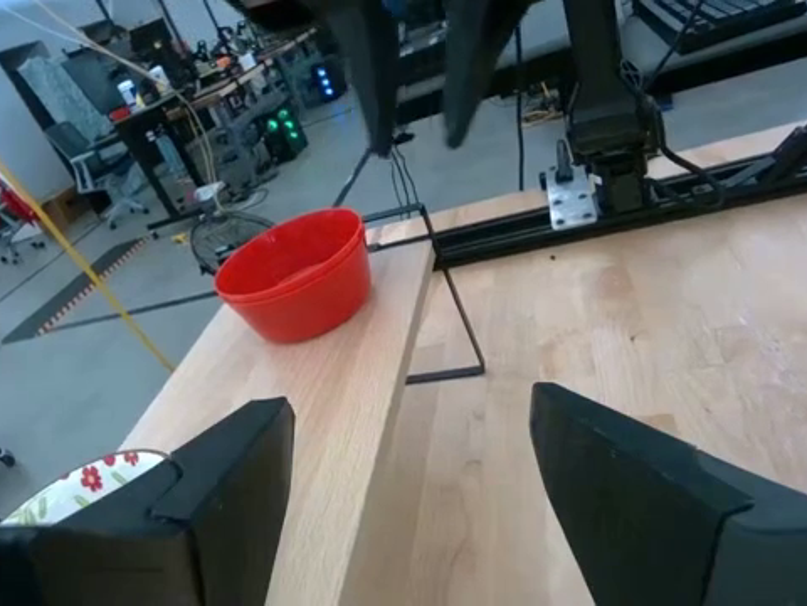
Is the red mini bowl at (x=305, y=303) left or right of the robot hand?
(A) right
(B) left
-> B
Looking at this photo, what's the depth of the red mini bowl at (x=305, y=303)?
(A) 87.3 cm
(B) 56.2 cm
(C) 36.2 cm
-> C
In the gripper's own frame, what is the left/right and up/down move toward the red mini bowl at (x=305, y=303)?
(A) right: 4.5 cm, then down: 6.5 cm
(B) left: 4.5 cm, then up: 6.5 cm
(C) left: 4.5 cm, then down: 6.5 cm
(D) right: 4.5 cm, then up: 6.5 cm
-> C
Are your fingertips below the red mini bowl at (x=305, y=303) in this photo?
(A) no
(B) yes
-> B
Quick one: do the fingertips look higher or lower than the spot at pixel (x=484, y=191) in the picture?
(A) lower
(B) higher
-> A
